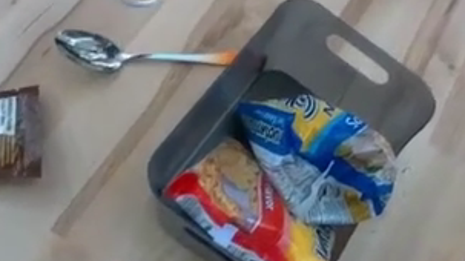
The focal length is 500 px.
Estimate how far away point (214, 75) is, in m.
0.421
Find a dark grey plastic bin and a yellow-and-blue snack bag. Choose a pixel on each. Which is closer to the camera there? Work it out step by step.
Dark grey plastic bin: at (286, 63), depth ≈ 42.6 cm
Yellow-and-blue snack bag: at (327, 158), depth ≈ 30.8 cm
Compare the depths: 30.8 < 42.6
Answer: yellow-and-blue snack bag
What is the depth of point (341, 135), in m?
0.309
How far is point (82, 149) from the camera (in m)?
0.373
